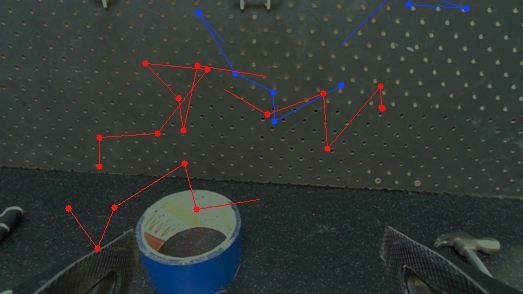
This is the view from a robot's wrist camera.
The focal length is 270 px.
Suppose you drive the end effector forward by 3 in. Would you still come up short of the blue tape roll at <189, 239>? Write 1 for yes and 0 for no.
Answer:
1
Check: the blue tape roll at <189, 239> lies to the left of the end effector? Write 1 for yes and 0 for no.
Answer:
1
